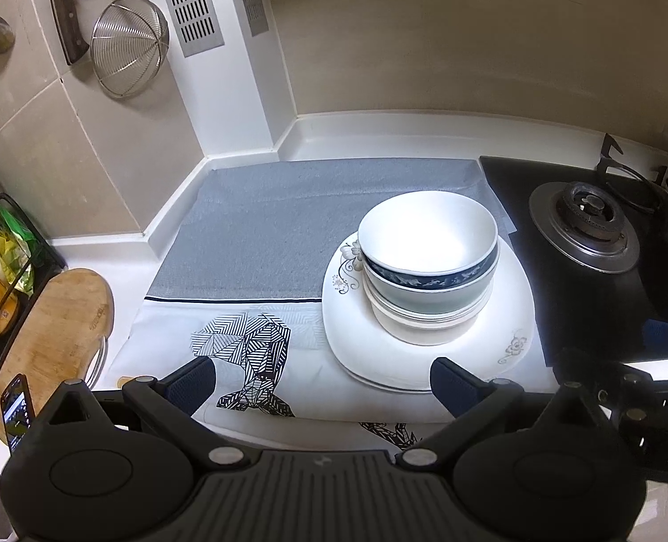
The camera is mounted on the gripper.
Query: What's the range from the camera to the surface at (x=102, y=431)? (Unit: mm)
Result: Around 59 mm.
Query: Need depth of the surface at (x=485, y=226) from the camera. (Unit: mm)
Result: Its depth is about 294 mm.
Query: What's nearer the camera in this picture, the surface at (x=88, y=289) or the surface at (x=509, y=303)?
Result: Closer: the surface at (x=509, y=303)
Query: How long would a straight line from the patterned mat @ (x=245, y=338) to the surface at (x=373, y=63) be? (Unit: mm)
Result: Around 545 mm, point to point.
